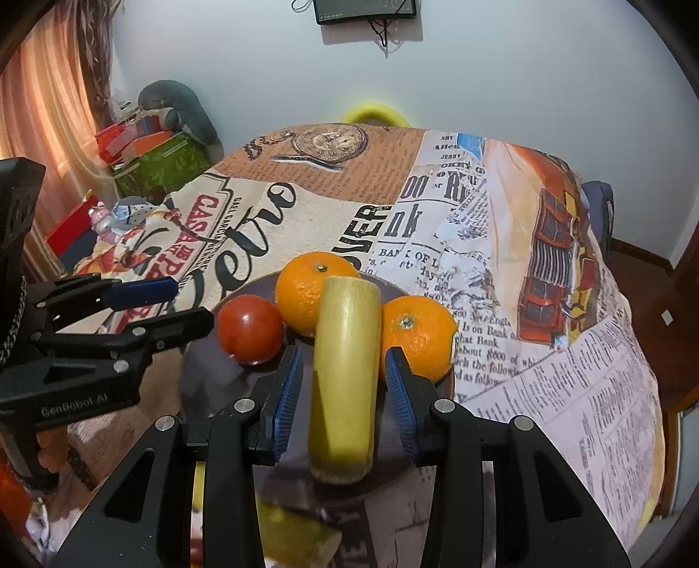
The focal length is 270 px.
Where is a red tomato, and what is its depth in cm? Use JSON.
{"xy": [250, 329], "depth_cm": 16.8}
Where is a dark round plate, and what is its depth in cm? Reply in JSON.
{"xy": [205, 376], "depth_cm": 17.3}
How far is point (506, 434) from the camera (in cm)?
6.1
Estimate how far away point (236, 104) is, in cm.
107.8
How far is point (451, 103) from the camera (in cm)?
85.0
